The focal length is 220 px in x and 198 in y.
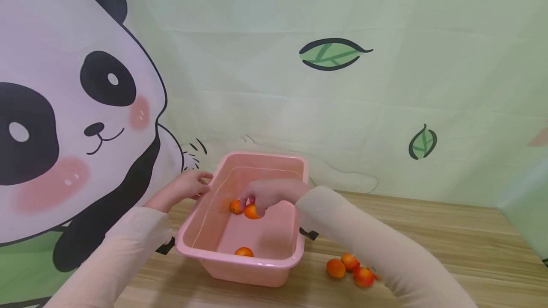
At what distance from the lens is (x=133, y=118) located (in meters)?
0.498

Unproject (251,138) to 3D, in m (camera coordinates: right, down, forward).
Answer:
(-0.074, -0.048, 0.633)

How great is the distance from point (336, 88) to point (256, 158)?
28.3cm

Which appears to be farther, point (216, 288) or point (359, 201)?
point (359, 201)

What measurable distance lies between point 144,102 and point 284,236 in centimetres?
51.3

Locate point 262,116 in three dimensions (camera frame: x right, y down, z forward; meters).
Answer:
(-0.039, -0.109, 0.575)

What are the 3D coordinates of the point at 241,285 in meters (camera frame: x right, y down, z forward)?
(-0.078, 0.314, 0.475)

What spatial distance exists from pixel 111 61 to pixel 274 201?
0.430 metres

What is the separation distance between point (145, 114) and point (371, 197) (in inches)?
26.86

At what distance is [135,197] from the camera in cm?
51.1

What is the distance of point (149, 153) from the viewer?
1.864 feet

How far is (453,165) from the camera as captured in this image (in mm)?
579

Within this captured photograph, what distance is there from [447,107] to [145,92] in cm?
68.2

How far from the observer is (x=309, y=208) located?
0.314 metres

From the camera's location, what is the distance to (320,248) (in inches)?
21.96

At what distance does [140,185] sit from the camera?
53.2cm

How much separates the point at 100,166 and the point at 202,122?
10.55 inches

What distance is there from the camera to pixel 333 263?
492 mm

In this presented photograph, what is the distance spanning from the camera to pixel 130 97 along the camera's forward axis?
18.82 inches
